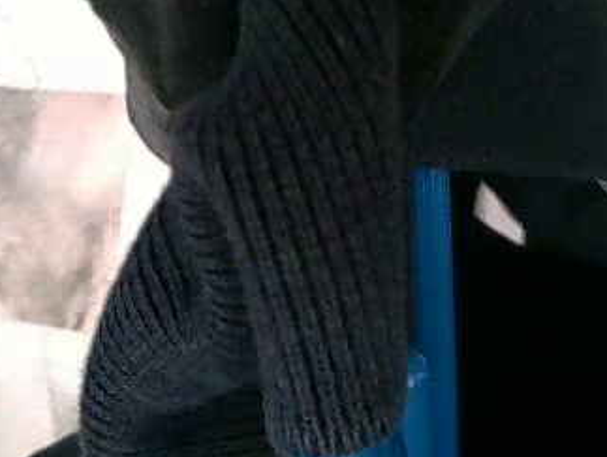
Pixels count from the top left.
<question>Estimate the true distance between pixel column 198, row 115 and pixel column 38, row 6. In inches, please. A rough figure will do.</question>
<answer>34 inches</answer>
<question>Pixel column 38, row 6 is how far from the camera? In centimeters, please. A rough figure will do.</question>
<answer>84 centimeters</answer>
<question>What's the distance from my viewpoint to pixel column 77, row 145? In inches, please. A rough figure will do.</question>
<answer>35 inches</answer>
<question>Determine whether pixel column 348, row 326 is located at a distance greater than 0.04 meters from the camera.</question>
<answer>yep</answer>
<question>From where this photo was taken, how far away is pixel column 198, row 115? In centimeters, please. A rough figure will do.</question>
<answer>6 centimeters</answer>
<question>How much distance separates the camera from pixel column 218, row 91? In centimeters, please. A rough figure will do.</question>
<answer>6 centimeters</answer>
